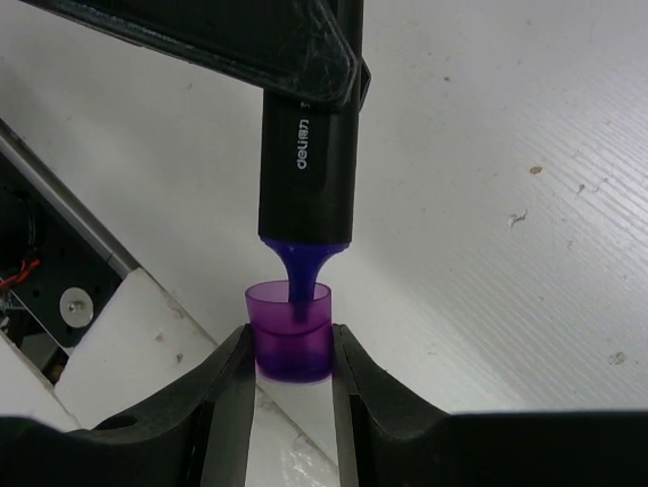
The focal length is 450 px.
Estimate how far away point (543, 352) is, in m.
0.25
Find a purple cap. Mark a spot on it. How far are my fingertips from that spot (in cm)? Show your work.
Where the fingertips would meet: at (295, 335), depth ≈ 14.9 cm
Purple cap: at (292, 331), depth ≈ 13.7 cm
Ahead = object depth − fingertip depth = 13.7 − 14.9 = -1.2 cm
Right of the fingertips ≈ 0.0 cm
Down from the fingertips ≈ -0.3 cm
Straight-line distance = √(ahead² + right² + down²) = √((-1.2)² + 0.0² + (-0.3)²) = 1.2 cm
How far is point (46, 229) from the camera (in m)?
0.33
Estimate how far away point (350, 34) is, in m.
0.11
